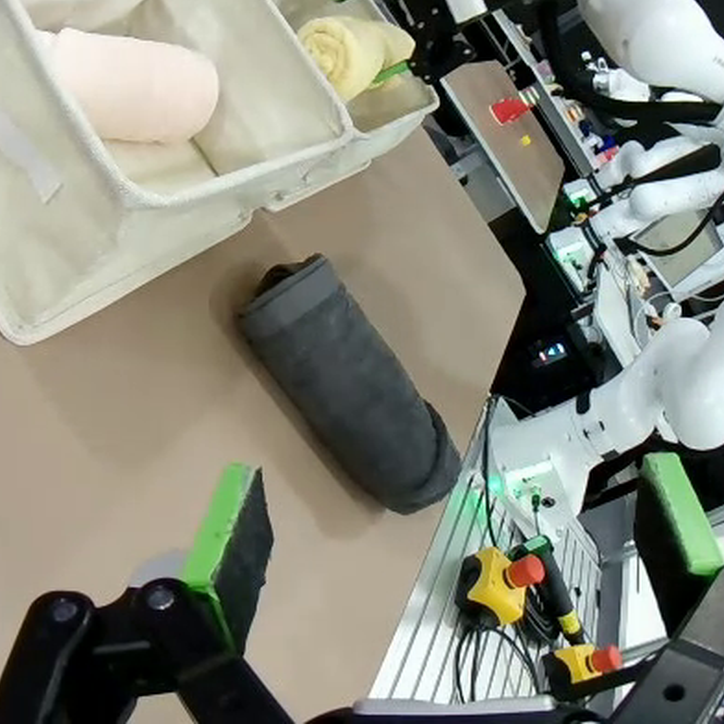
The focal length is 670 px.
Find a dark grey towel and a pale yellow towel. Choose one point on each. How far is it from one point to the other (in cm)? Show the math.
Dark grey towel: at (351, 403), depth ≈ 47.6 cm
Pale yellow towel: at (351, 47), depth ≈ 58.4 cm
Gap in the image plane ≈ 30.6 cm
Depth gap = 58.4 - 47.6 = 10.8 cm
Straight-line distance = sqrt(gap in the image plane^2 + depth gap^2) = sqrt(30.6^2 + 10.8^2) = 32.4 cm
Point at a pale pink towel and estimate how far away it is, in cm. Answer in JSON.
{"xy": [132, 89], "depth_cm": 41.3}
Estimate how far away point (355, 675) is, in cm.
40.8
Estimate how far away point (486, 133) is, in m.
2.014
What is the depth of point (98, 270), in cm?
31.7
